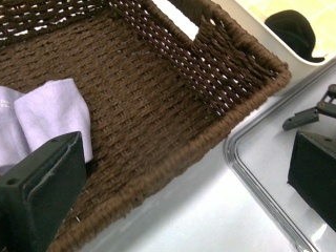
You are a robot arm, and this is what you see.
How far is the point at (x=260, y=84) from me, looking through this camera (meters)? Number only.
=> 0.19
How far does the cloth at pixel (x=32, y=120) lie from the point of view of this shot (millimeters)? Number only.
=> 202
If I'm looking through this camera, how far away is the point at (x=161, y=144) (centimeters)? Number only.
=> 25
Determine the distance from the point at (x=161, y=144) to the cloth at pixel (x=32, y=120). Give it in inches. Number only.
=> 5
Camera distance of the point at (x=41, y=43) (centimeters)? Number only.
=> 28
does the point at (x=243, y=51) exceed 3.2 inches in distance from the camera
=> Yes
